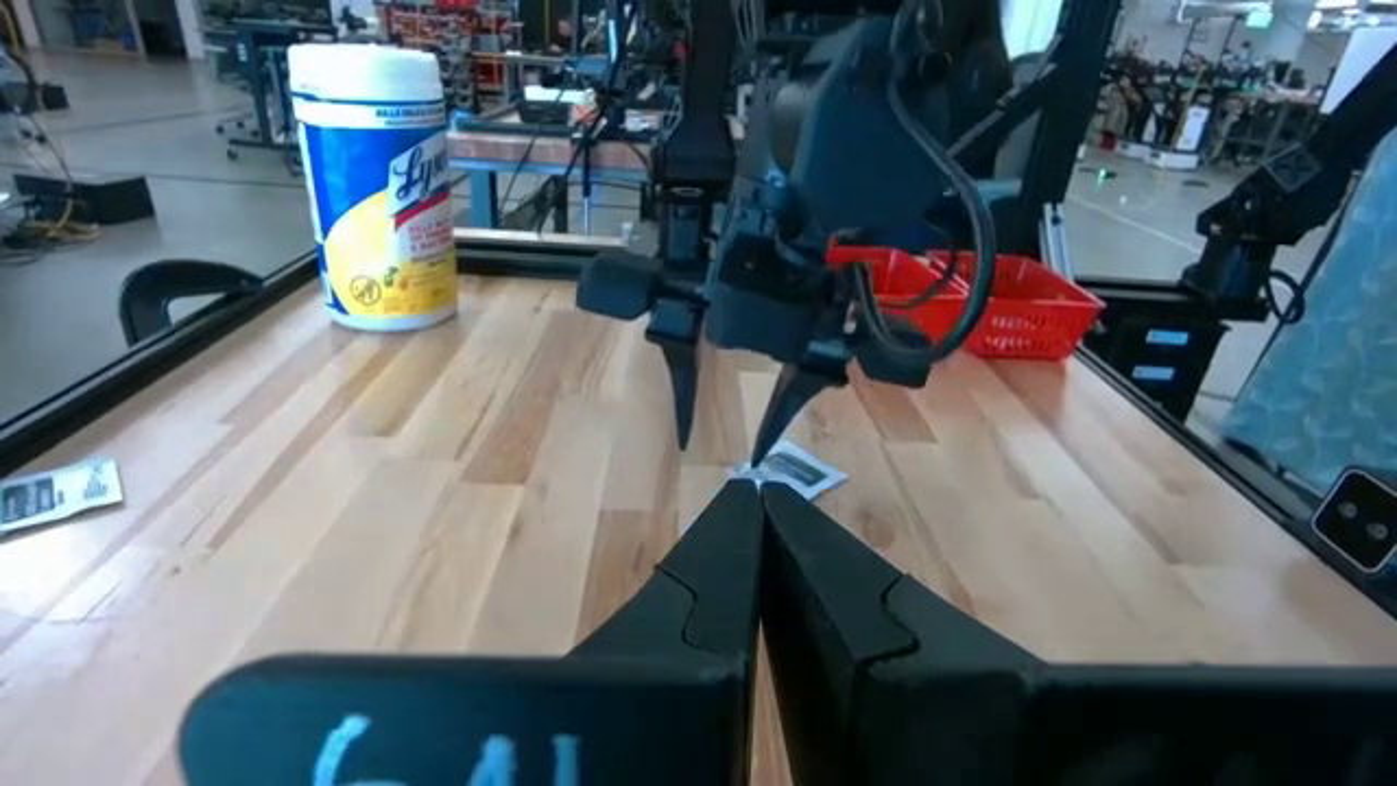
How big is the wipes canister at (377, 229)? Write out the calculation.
Actual size ≈ 21.0 cm
Edge pixels: (363, 46), (385, 328)
Apparent size = √((385 − 363)² + (328 − 46)²) = 283 px
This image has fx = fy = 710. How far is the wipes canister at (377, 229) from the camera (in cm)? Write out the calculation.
Distance from the camera = focal length × actual size / apparent size = 710 × 21.0 / 283 = 52.7 cm
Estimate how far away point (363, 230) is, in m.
0.545
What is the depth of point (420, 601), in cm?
32.0
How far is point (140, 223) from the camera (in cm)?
338.5
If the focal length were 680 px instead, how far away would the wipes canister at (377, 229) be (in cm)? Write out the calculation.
Distance from the camera = focal length × actual size / apparent size = 680 × 21.0 / 283 = 50.5 cm
